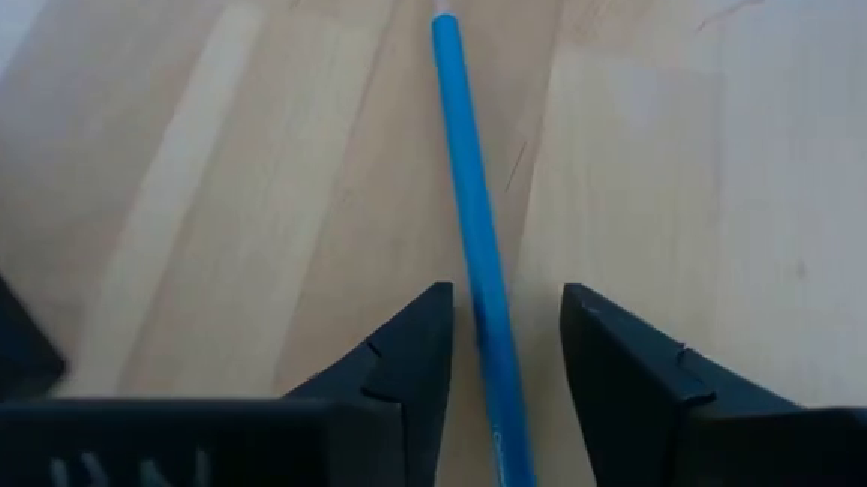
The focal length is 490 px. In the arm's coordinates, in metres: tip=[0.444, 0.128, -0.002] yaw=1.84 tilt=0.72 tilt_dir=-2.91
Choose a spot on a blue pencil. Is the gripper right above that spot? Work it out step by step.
Blue pencil: at (473, 233)
Spot straight below the gripper: (511, 306)
Gap right in the image ≈ -0.008 m
Gap up in the image ≈ 0.015 m
Image right, in the arm's axes = (cos(yaw), sin(yaw)) = (cos(1.84), sin(1.84)) = (-0.266, 0.964)
Image up, in the arm's axes = (-sin(yaw), cos(yaw)) = (-0.964, -0.266)
Move = gap right * image right + gap up * image up = -0.008 * (-0.266, 0.964) + 0.015 * (-0.964, -0.266) = (-0.012, -0.012) m
Target = tip + move = (0.444, 0.128) + (-0.012, -0.012) = (0.432, 0.116) m
Distance to move = sqrt((-0.012)^2 + (-0.012)^2) = 0.017 m
Lined up (within 0.02 m)? 0.017 < 0.02, so yes
